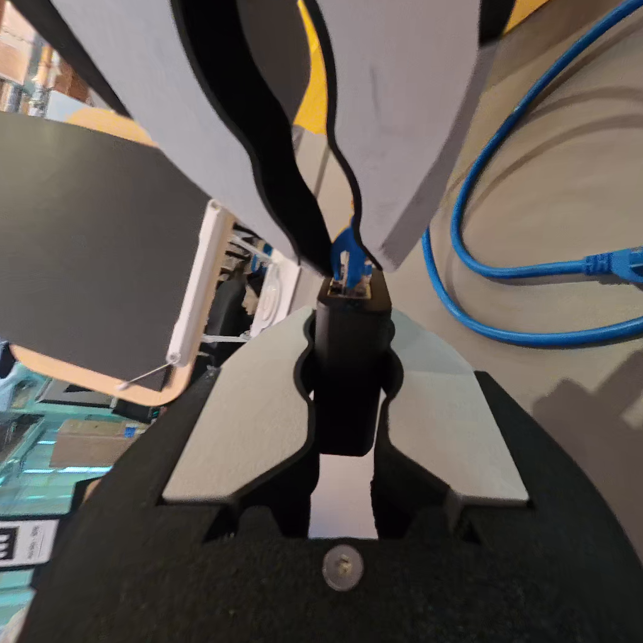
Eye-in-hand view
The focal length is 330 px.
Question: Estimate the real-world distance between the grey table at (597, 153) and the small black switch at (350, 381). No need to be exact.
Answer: 0.17 m

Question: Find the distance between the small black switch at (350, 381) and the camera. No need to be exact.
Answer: 0.10 m

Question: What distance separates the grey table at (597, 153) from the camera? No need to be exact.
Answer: 0.15 m

